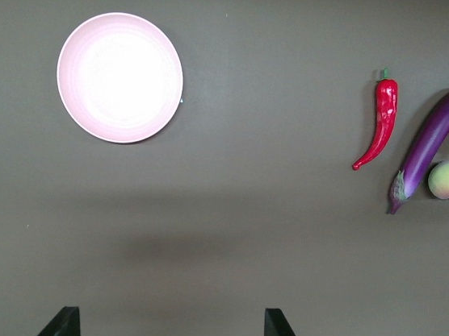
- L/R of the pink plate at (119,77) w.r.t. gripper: left
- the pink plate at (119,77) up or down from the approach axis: up
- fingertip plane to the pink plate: 0.364 m
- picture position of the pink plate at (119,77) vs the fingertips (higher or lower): higher
